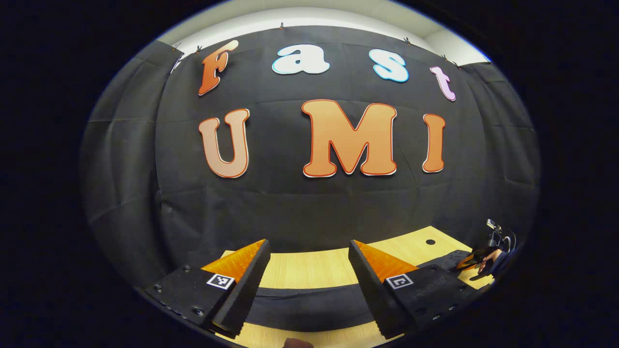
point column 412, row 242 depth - 629 mm
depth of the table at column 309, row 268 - 579 mm
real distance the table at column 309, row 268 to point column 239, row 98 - 900 mm
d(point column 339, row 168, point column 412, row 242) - 618 mm
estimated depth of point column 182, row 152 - 574 mm
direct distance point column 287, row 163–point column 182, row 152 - 557 mm
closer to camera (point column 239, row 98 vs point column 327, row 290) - Point column 327, row 290
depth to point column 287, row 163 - 602 mm
